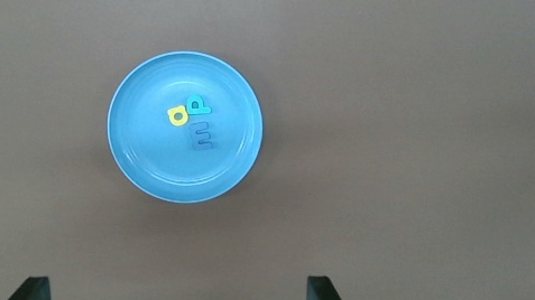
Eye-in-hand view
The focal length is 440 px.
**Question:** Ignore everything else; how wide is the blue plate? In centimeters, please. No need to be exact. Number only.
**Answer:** 19

